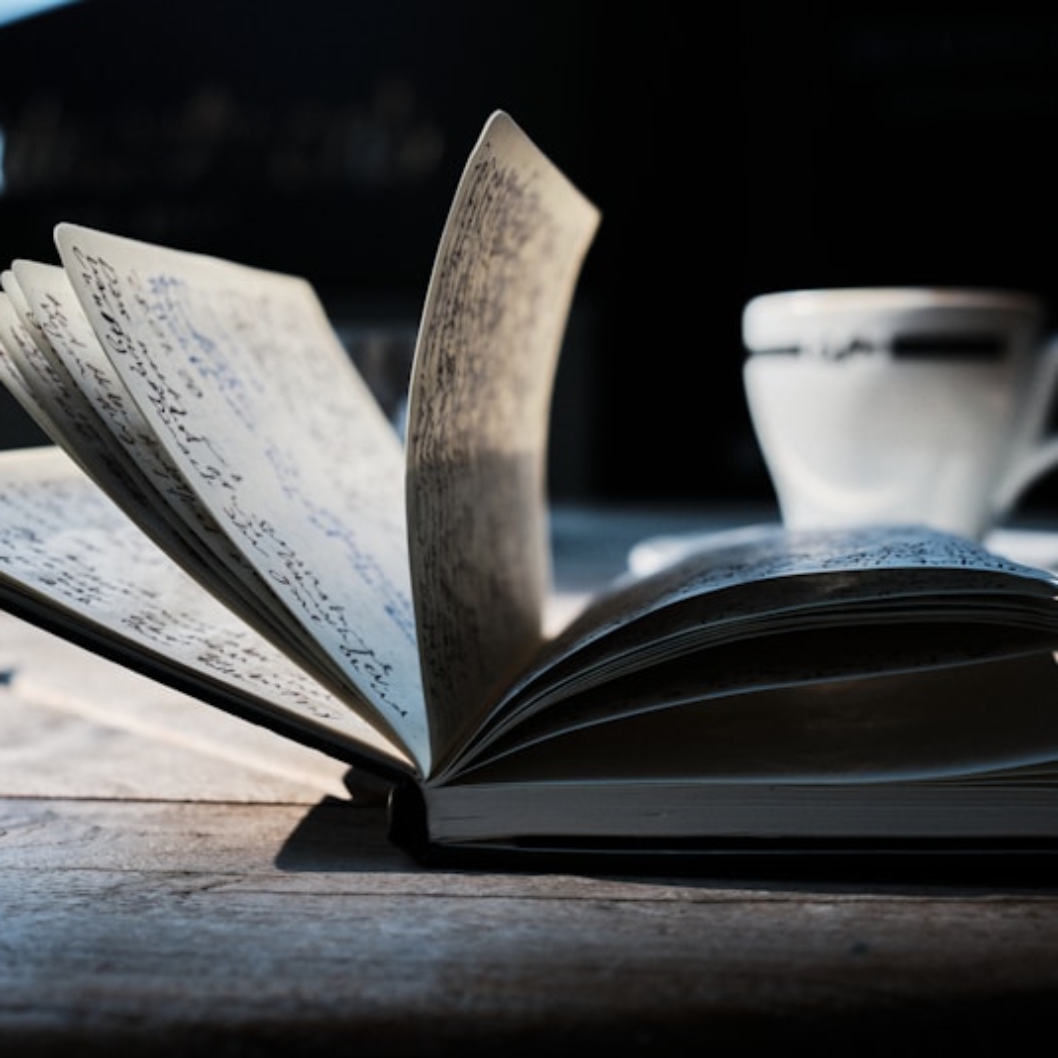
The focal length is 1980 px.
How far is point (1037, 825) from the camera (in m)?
0.32
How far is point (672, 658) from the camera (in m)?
0.34
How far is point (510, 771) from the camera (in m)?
0.33
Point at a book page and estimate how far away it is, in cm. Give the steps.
Location: (490, 423)
Opposite edges: (442, 755), (514, 125)
Size in pixels = sqrt((514 - 442)^2 + (755 - 125)^2) = 634 px
True size ≈ 12.5 cm
Depth = focal length * true size / size in pixels = 1980 * 12.5 / 634 = 39.0 cm
